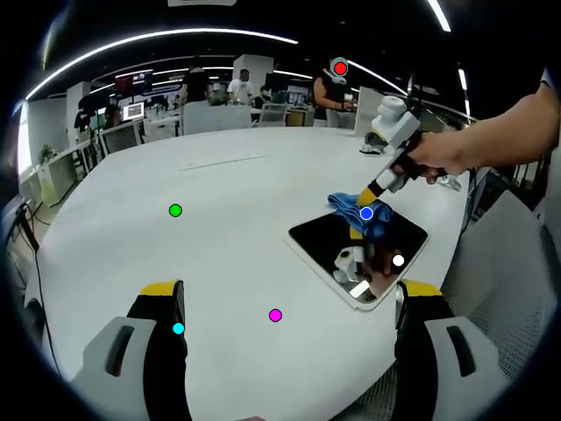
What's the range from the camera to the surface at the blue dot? Close to 30.1 cm.
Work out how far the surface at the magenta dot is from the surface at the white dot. About 19.5 cm apart.
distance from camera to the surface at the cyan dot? About 6.5 cm.
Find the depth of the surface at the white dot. 23.9 cm, roughly.
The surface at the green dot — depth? Roughly 32.1 cm from the viewpoint.
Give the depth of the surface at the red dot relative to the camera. 135.5 cm or so.
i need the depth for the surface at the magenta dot The camera is 17.4 cm from the surface at the magenta dot.
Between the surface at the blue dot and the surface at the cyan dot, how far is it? Looks like 30.7 cm.
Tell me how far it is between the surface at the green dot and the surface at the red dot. That's roughly 184.9 cm.
